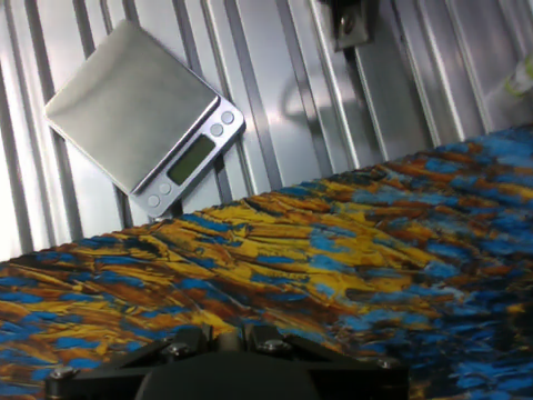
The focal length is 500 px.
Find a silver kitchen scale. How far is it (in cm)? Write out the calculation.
Position in the image: (137, 111)
Edges: (84, 64), (202, 170)
Size in pixels = sqrt((202 - 84)^2 + (170 - 64)^2) = 159 px
True size: about 12.3 cm
Distance = focal length * true size / size in pixels = 500 * 12.3 / 159 = 38.7 cm
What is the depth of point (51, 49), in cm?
40.9
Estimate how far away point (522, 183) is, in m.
0.37
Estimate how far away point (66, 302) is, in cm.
37.9
